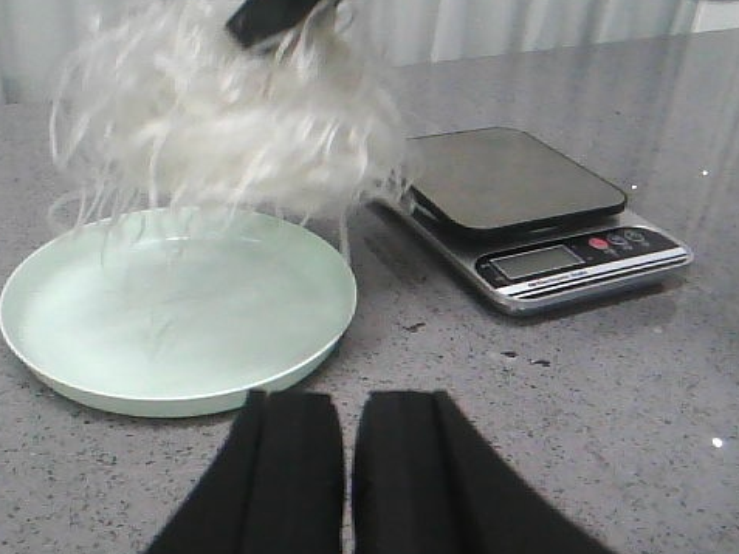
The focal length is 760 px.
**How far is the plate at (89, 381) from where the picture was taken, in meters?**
0.360 m or so.

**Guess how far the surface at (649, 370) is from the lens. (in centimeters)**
That's 40.4 cm.

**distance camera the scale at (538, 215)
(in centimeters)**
Estimated at 47.1 cm.

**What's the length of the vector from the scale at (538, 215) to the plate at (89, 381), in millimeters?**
Just about 276 mm.

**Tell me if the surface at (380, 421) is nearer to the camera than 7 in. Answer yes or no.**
Yes.

